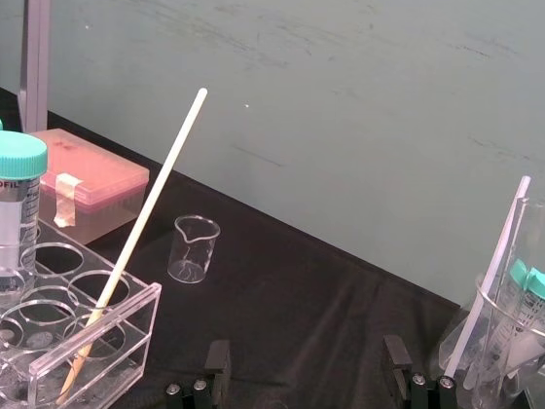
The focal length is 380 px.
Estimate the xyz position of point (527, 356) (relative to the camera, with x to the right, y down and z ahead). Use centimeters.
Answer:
(19.7, 11.7, 28.3)

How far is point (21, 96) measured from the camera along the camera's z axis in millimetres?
548

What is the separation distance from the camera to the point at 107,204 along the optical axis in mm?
342

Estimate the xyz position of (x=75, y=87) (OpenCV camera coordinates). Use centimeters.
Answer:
(-45.4, -27.0, 90.0)

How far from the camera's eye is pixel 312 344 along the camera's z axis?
0.322 m

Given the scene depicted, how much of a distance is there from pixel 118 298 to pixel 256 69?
0.556 meters

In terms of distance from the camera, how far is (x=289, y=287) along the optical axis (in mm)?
381

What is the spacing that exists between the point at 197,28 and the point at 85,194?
1.797 ft

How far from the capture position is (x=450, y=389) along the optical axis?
14.1cm

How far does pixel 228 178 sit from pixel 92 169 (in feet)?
1.585

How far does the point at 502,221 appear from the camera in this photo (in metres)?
0.663

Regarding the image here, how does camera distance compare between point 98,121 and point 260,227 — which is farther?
point 98,121

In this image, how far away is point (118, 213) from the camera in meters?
0.367

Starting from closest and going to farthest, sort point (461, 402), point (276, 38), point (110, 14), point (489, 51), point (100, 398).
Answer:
point (100, 398) < point (461, 402) < point (489, 51) < point (276, 38) < point (110, 14)

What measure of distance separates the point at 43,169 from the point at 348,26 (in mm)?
590

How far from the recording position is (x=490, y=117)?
62.3cm

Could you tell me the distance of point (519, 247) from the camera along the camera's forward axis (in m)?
0.290

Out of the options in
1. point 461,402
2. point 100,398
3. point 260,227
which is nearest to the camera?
point 100,398

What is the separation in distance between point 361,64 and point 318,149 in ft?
0.554

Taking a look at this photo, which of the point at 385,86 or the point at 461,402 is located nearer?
the point at 461,402

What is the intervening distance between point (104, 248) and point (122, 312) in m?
0.167

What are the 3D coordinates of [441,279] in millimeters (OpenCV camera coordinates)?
(328, 147, 729)

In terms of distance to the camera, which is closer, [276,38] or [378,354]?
[378,354]
